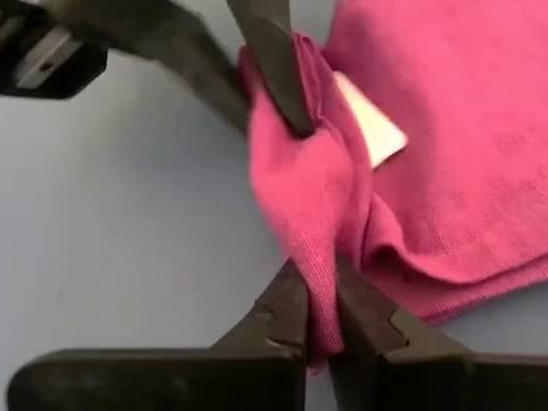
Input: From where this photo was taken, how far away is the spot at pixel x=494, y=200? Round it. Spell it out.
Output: ten centimetres
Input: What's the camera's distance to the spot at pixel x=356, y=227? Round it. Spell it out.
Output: ten centimetres
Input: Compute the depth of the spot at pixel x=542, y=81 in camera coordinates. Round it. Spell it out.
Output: eleven centimetres
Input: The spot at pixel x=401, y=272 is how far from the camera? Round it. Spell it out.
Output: ten centimetres
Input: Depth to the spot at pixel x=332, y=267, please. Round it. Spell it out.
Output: nine centimetres
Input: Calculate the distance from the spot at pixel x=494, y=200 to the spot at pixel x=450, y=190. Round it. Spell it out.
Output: one centimetre
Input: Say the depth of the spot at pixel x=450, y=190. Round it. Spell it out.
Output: ten centimetres
